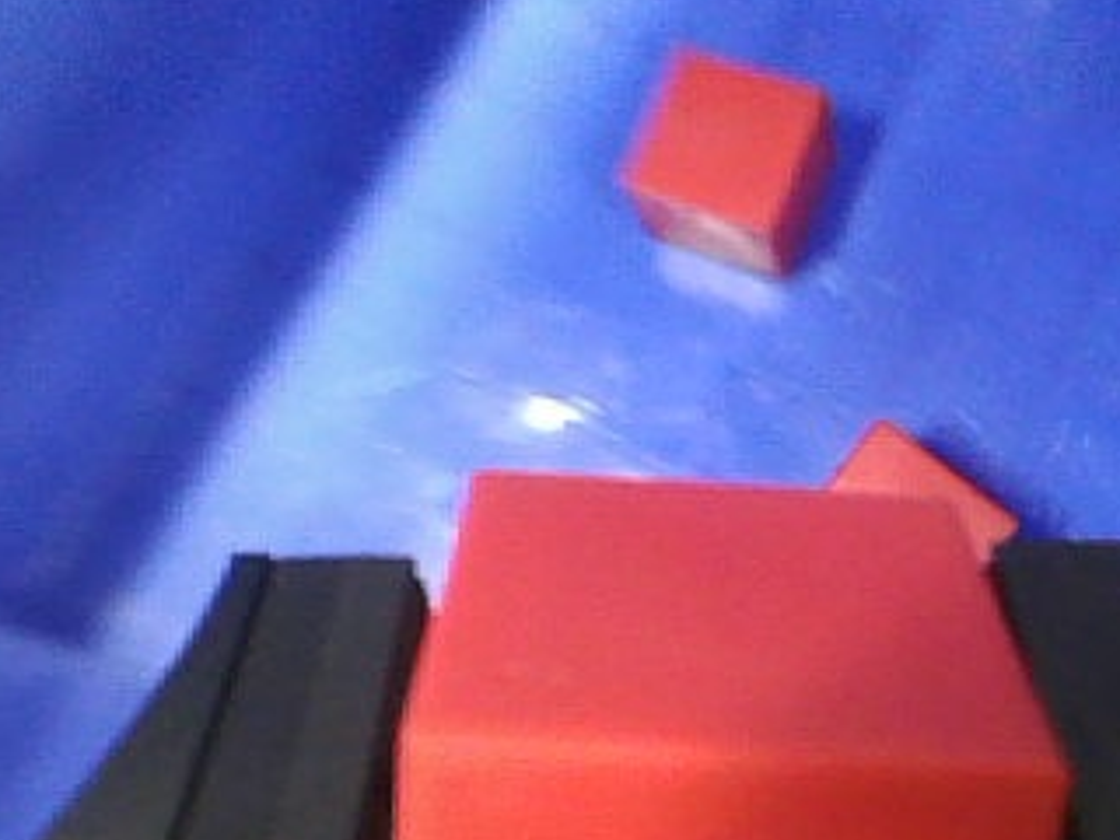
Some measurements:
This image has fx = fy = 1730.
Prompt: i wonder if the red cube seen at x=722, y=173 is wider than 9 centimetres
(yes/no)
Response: no

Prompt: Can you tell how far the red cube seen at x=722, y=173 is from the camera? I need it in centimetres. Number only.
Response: 37.2

